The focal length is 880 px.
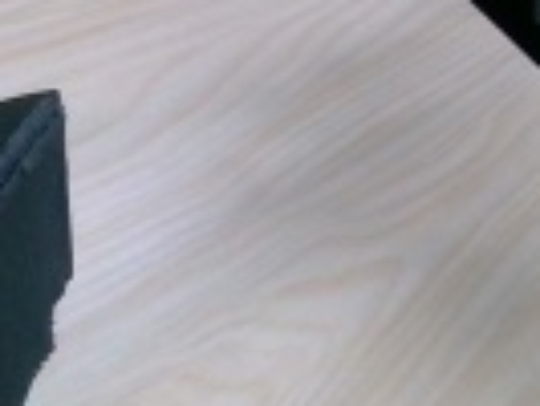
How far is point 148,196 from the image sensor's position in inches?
14.05

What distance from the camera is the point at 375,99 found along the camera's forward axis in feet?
1.496

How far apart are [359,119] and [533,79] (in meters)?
0.152

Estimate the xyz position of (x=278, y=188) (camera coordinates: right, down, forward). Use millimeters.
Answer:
(4, -7, 390)

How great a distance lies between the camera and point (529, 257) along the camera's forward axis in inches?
17.10

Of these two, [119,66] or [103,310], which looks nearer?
[103,310]

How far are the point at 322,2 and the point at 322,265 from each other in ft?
0.586

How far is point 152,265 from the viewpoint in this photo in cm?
33.9

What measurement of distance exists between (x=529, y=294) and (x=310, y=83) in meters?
0.146

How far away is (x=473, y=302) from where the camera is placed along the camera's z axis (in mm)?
400

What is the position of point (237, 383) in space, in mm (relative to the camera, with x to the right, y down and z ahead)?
(-11, 64, 326)

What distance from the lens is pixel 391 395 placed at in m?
0.351

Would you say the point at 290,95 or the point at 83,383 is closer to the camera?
the point at 83,383

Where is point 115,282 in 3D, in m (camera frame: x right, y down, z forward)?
(-0.056, 0.028, 0.329)

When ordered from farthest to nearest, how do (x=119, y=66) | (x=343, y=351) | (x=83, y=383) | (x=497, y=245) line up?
(x=497, y=245)
(x=119, y=66)
(x=343, y=351)
(x=83, y=383)

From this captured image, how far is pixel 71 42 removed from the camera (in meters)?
0.388

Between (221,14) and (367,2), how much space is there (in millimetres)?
106

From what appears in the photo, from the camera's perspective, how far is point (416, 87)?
477 mm

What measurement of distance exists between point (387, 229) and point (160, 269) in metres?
0.115

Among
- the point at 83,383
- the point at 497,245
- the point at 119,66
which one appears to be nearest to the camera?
the point at 83,383

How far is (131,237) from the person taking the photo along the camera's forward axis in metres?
0.342

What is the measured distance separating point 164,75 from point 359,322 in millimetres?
141

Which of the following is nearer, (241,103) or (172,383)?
(172,383)
